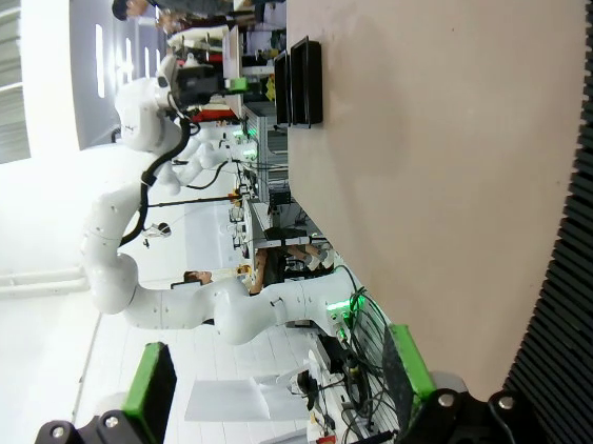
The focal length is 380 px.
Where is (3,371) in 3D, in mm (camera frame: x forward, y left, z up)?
(2761, 2900, -1437)

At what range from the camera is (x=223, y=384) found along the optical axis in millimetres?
1359

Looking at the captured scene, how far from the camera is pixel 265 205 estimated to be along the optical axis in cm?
314.1

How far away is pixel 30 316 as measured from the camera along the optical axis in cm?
354.8

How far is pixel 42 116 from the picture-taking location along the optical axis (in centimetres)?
329.5

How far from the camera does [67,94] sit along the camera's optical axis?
331.3cm

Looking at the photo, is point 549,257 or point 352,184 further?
point 352,184

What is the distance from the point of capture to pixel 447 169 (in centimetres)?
37.6

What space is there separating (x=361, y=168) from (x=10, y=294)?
4.990 metres

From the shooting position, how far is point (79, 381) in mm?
2864

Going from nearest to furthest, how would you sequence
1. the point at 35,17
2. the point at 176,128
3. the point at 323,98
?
the point at 323,98 < the point at 176,128 < the point at 35,17

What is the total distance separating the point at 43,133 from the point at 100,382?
2.610m

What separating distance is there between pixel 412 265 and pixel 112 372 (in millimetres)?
3364

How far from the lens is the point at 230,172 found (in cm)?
312.2

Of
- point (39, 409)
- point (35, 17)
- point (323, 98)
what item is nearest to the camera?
point (323, 98)

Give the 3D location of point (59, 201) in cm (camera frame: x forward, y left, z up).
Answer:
(368.3, 263.0, 25.9)

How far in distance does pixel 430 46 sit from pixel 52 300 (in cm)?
476.3

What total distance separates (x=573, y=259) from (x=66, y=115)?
4258 mm

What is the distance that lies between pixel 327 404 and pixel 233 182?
2265 mm

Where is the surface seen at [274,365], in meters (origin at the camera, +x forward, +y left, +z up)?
(3.233, 0.197, -1.277)

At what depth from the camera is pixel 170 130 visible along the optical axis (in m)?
0.837

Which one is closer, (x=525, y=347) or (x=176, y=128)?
(x=525, y=347)

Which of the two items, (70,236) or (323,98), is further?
(70,236)
